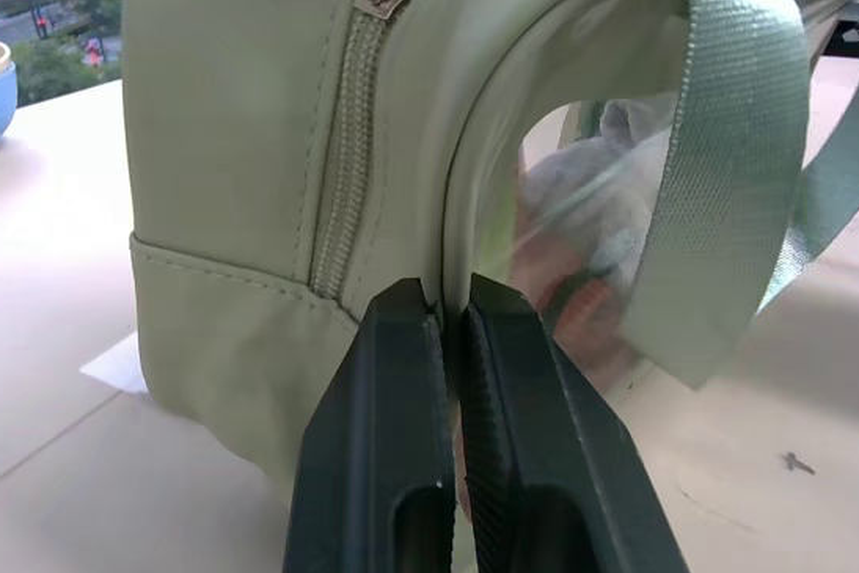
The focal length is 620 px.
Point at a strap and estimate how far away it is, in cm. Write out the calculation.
Pixel: (716, 171)
Opposite edges: (665, 170), (796, 194)
Size in the image = √((796 − 665)² + (194 − 170)²) = 133 px
Actual size ≈ 1.7 cm
Distance from the camera = focal length × actual size ÷ size in the image = 620 × 1.7 ÷ 133 = 7.9 cm
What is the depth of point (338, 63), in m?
0.112
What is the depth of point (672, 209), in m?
0.087
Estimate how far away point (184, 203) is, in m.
0.139
